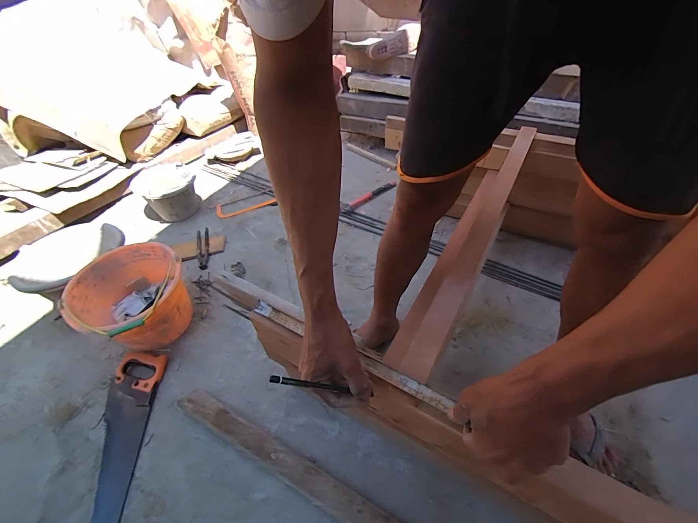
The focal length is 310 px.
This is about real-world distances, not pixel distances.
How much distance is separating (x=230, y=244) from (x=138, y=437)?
0.66m

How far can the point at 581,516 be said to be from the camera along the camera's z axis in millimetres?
387

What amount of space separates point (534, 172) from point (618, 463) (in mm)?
736

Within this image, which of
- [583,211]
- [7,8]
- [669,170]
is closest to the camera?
[669,170]

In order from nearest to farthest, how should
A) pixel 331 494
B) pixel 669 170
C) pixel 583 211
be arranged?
pixel 669 170 → pixel 583 211 → pixel 331 494

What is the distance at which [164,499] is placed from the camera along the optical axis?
668mm

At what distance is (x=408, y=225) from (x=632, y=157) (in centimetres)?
34.2

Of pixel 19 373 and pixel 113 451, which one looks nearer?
pixel 113 451

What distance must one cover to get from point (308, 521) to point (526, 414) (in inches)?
22.42

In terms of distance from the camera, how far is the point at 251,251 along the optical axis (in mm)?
1179

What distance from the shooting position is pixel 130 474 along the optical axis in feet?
2.30

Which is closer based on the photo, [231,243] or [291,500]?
[291,500]

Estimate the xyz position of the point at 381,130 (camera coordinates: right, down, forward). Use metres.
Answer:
(0.161, -0.642, 1.540)

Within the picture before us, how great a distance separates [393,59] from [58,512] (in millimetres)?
1807

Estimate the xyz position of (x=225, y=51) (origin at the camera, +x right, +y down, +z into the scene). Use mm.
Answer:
(-564, -961, 1439)

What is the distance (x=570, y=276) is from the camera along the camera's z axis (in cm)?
61.5

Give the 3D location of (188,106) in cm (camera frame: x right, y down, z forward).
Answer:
(-83.3, -80.1, 162.8)

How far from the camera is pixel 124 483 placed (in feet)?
2.26

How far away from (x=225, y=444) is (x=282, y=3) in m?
0.85

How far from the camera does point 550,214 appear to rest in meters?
1.02

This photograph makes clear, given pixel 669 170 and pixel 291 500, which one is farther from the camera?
pixel 291 500

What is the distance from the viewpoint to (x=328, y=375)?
395 millimetres

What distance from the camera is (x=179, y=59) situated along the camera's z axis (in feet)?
5.89
